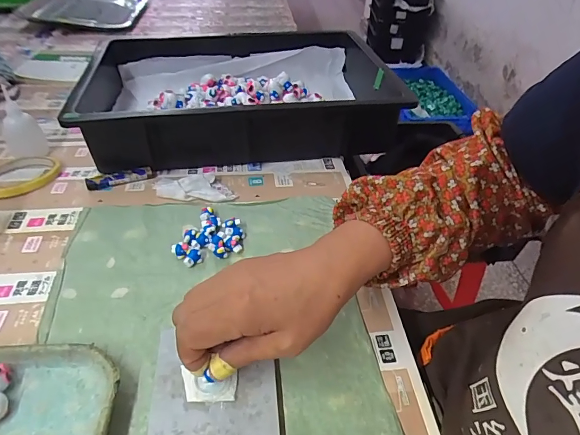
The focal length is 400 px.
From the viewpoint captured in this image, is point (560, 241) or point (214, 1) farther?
point (214, 1)

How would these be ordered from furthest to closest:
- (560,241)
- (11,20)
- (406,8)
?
(406,8)
(11,20)
(560,241)

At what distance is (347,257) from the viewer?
297 mm

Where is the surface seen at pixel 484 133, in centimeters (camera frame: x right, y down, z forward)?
(17.6, -7.6, 36.1)

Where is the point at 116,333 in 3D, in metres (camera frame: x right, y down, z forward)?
(-0.156, 0.104, 0.356)

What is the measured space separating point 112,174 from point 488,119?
0.432 m

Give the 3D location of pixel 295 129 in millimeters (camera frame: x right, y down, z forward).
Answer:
(7, -114, 514)

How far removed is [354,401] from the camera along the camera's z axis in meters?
0.323

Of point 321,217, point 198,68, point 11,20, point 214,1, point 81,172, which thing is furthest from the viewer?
point 214,1

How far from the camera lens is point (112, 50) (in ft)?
2.220

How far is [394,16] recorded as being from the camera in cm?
249.2

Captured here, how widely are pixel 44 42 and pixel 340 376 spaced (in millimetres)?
1009

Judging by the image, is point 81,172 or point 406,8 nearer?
point 81,172

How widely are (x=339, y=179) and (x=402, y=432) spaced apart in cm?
32.0

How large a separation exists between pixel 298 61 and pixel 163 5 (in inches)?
27.11

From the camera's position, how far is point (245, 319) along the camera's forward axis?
0.268 m

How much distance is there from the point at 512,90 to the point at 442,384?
1.917m

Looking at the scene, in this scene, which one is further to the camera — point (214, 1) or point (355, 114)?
point (214, 1)

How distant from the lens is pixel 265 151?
547 mm

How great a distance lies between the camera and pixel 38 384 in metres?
0.319

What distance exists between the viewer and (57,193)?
491 millimetres

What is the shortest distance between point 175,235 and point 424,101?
2210 mm

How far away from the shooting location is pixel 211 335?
271mm
